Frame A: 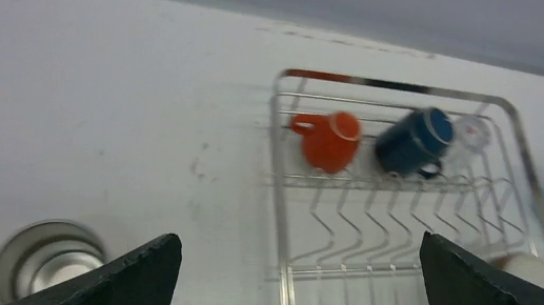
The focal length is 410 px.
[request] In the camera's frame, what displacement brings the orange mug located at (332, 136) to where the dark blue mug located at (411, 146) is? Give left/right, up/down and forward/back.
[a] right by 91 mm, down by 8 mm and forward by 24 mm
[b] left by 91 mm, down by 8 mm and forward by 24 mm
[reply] a
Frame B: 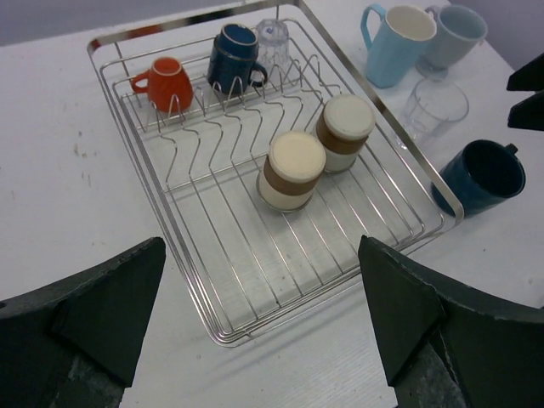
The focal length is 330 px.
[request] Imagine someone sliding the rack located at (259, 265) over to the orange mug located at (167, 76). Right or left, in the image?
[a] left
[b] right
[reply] a
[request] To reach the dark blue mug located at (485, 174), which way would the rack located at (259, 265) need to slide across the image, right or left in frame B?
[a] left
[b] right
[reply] b
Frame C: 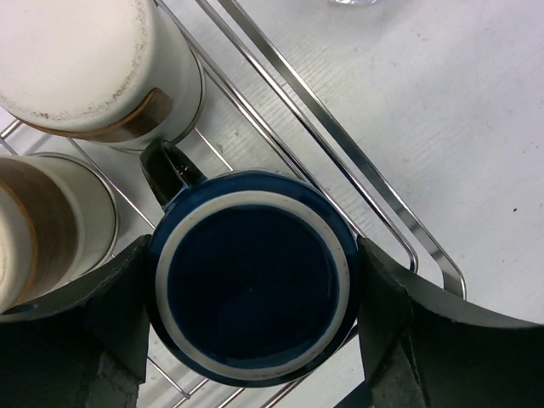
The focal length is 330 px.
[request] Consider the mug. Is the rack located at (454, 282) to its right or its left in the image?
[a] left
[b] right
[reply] b
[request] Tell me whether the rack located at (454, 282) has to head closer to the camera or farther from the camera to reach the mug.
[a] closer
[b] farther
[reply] a
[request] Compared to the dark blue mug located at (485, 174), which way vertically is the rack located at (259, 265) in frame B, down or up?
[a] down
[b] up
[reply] a
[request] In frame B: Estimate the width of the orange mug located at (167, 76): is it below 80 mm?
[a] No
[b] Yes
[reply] b
